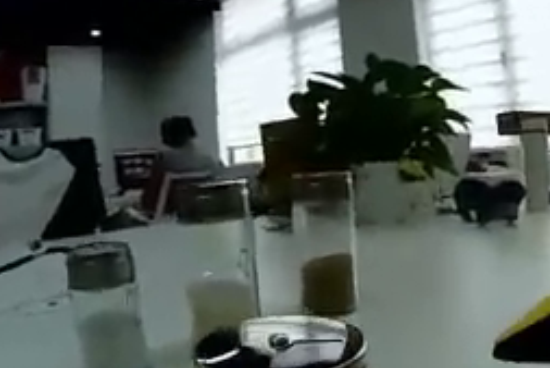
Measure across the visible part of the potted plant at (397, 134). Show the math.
True size ≈ 35.6 cm
Edge pixels: (307, 162), (461, 115)
Apparent size = √((461 − 307)² + (162 − 115)²) = 161 px
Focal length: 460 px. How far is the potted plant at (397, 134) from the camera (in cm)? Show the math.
Distance from the camera = focal length × true size / apparent size = 460 × 35.6 / 161 = 101.7 cm
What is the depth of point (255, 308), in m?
0.32
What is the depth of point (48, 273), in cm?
59.9
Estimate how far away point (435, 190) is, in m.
0.94
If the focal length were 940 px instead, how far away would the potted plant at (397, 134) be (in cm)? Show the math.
Distance from the camera = focal length × true size / apparent size = 940 × 35.6 / 161 = 207.9 cm
